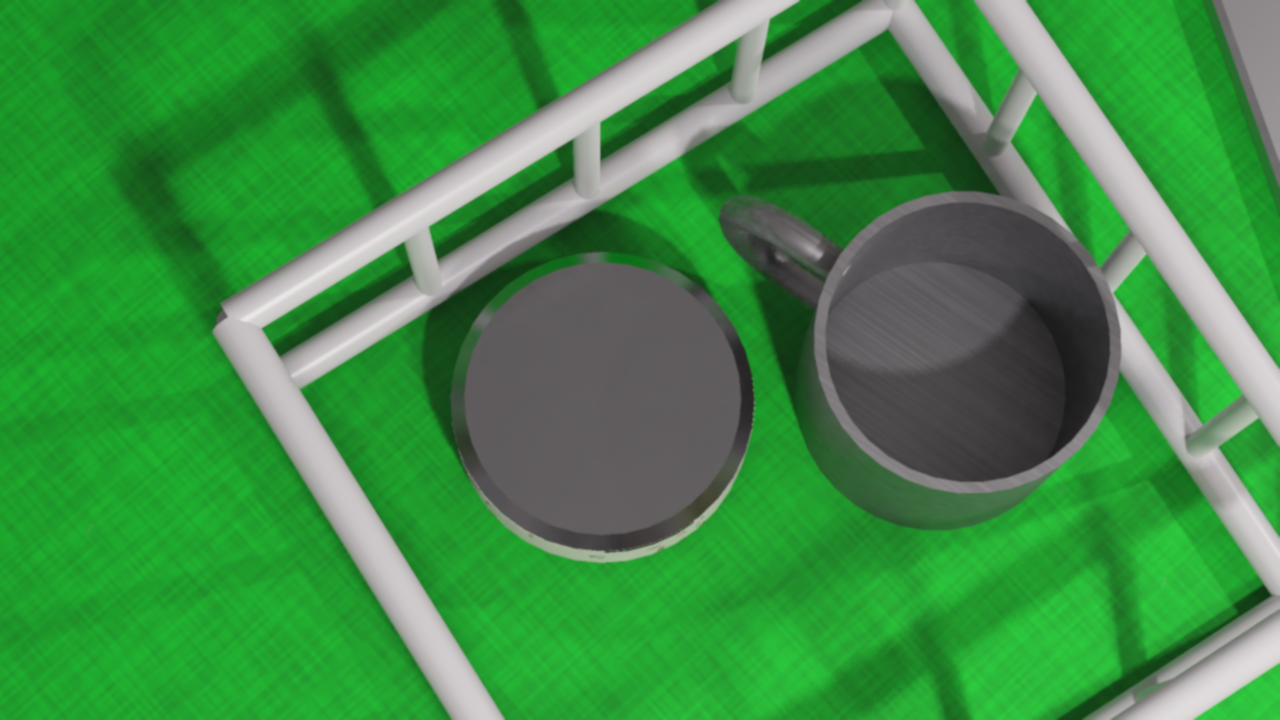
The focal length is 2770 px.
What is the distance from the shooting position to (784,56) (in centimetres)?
81.5

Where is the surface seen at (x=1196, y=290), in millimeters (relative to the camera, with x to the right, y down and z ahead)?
(143, -18, 712)

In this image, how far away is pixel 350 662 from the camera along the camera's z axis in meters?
0.79

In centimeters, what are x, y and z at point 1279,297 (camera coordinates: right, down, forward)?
(18.8, -1.8, 81.6)

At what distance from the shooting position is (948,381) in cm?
80.6

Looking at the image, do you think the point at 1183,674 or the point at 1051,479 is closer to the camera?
the point at 1183,674

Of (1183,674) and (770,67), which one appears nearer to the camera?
(1183,674)

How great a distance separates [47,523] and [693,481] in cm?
18.8

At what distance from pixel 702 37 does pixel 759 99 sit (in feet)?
0.31

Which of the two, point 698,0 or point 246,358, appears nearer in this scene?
point 246,358

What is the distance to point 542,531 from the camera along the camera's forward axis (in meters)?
0.77

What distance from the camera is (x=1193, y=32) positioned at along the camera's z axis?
0.83 m

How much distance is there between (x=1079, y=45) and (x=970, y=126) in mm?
47

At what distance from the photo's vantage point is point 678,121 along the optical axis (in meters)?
0.81

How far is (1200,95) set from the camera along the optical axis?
82.8 centimetres

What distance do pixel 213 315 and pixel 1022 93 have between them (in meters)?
0.24

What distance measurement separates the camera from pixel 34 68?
2.702 ft
